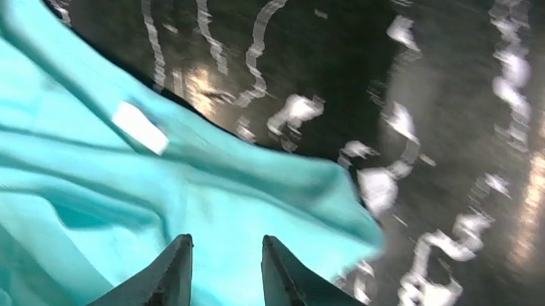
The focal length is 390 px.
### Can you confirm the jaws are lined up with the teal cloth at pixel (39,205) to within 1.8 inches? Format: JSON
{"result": false}

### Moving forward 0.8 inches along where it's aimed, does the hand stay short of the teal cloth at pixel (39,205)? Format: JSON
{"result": true}

